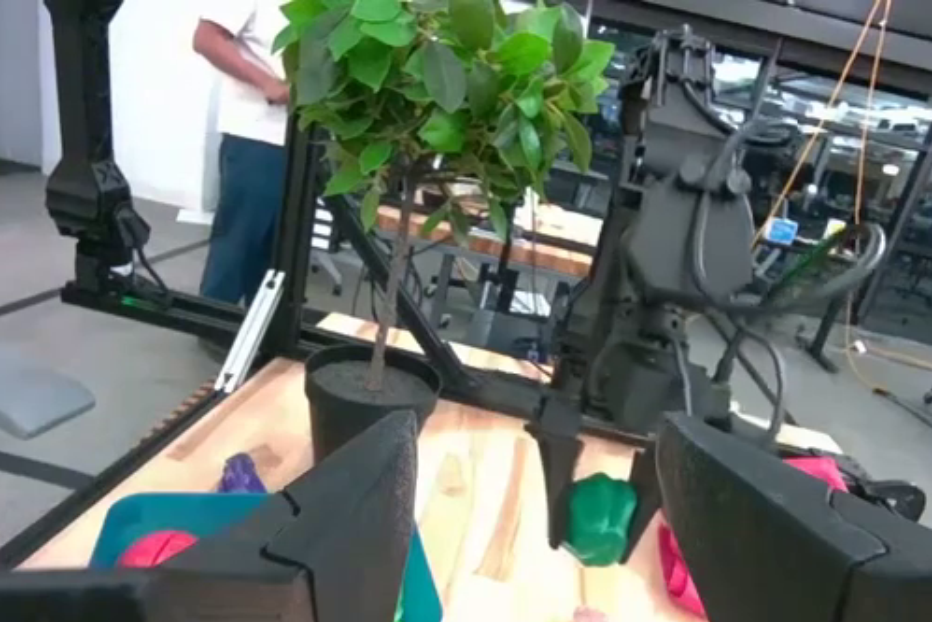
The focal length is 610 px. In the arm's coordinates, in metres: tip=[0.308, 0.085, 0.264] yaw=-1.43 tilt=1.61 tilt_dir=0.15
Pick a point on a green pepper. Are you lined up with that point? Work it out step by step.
Green pepper: at (600, 495)
Spot straight below the gripper: below the image
Error right in the image ~ 0.083 m
Error up in the image ~ 0.214 m
Image right, in the arm's axes = (cos(yaw), sin(yaw)) = (cos(-1.43), sin(-1.43)) = (0.140, -0.990)
Image up, in the arm's axes = (-sin(yaw), cos(yaw)) = (0.990, 0.140)
Move = error right * image right + error up * image up = 0.083 * (0.140, -0.990) + 0.214 * (0.990, 0.140) = (0.223, -0.052) m
New position = tip + move = (0.308, 0.085) + (0.223, -0.052) = (0.531, 0.033) m
Length of the move = sqrt(0.223**2 + (-0.052)**2) = 0.229 m
Lined up (within 0.02 m)? 0.229 >= 0.02, so no
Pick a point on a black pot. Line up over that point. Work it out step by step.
Black pot: at (342, 413)
Spot straight below the gripper: below the image
Error right in the image ~ -0.095 m
Error up in the image ~ 0.345 m
Image right, in the arm's axes = (cos(yaw), sin(yaw)) = (cos(-1.43), sin(-1.43)) = (0.140, -0.990)
Image up, in the arm's axes = (-sin(yaw), cos(yaw)) = (0.990, 0.140)
Move = error right * image right + error up * image up = -0.095 * (0.140, -0.990) + 0.345 * (0.990, 0.140) = (0.328, 0.142) m
New position = tip + move = (0.308, 0.085) + (0.328, 0.142) = (0.636, 0.227) m
Length of the move = sqrt(0.328**2 + 0.142**2) = 0.357 m
Lined up before moving (within 0.02 m)? 0.357 >= 0.02, so no
